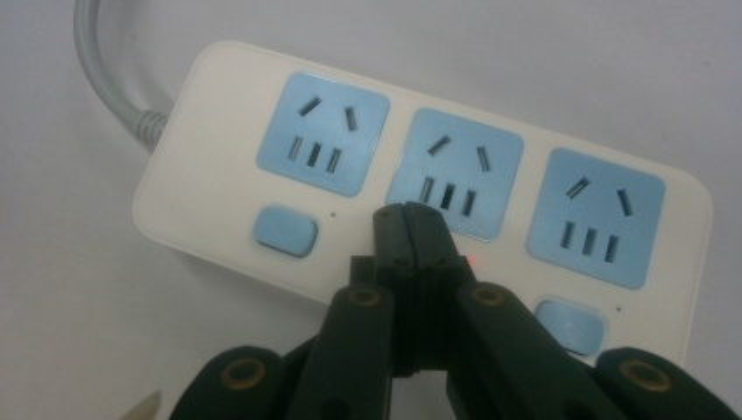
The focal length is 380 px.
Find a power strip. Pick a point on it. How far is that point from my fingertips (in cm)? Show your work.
Where the fingertips would meet: pixel (400, 232), depth ≈ 11.2 cm
Power strip: pixel (300, 144), depth ≈ 11.7 cm
Ahead = object depth - fingertip depth = 11.7 - 11.2 = 0.5 cm
Right of the fingertips ≈ -3.0 cm
Down from the fingertips ≈ -2.7 cm
Distance = sqrt(ahead^2 + right^2 + down^2) = sqrt(0.5^2 + (-3.0)^2 + (-2.7)^2) = 4.1 cm
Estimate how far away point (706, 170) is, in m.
0.140
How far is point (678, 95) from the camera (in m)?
0.145
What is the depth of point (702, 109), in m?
0.144
